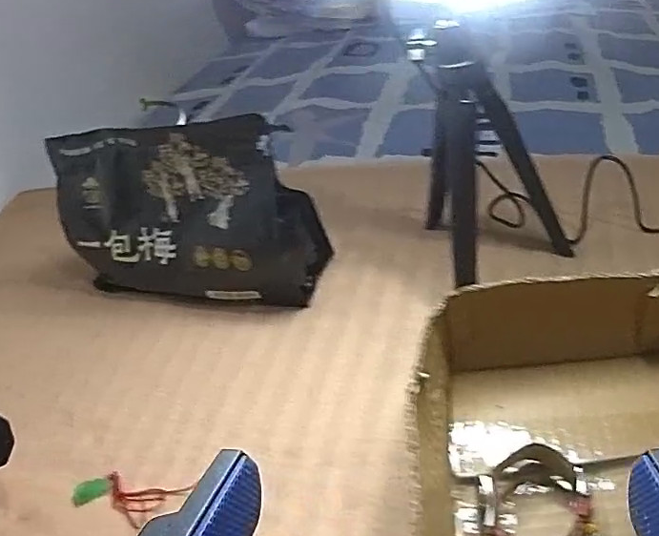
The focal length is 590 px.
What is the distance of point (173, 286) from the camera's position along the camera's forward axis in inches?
18.68

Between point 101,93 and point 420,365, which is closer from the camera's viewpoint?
point 420,365

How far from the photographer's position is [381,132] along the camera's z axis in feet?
2.240

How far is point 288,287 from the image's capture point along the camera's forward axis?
43.2cm

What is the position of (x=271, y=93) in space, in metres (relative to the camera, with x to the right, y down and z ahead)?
(-0.096, -0.266, 0.877)

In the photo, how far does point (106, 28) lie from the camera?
0.857m

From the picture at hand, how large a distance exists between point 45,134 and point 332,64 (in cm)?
46.7

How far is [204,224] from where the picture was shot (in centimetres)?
43.6

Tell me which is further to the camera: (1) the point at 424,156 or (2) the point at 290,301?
(1) the point at 424,156

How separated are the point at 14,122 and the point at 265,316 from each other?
530 millimetres

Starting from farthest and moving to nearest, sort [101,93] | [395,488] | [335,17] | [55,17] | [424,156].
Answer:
1. [335,17]
2. [101,93]
3. [55,17]
4. [424,156]
5. [395,488]

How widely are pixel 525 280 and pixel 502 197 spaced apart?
200 mm

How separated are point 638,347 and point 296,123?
0.538 m

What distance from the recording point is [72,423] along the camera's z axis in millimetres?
398

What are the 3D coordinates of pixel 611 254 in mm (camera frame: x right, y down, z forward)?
(217, -13, 417)

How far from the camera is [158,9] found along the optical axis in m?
0.978

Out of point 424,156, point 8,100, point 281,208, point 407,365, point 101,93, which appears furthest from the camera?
point 101,93

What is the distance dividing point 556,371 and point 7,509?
1.262ft

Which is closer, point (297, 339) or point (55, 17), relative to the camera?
point (297, 339)

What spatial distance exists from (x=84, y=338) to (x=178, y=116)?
533 mm

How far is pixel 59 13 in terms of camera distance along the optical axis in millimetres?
758

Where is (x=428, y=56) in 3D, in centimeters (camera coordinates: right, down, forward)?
(5.8, -13.2, 34.7)

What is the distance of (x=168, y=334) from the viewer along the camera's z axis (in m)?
0.453
